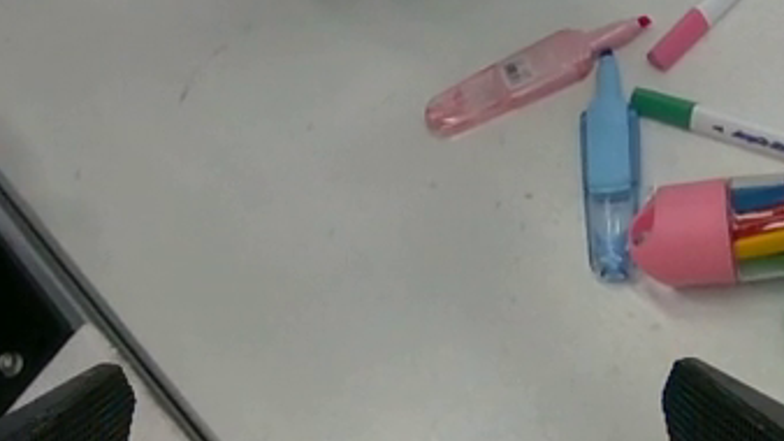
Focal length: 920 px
A person faces the camera. To push the pink cap at (678,235) toward the pink highlighter at (543,68), which way should they slide it, their right or left? Answer: right
In a mirrored, selfie-style preview of this shot, which way from the pink cap at (678,235) is the pink highlighter at (543,68): right or left? Answer: right
To crop the pink cap at (678,235) out of the photo while keeping the pink highlighter at (543,68), which edge should you trim from: bottom or top? Answer: bottom
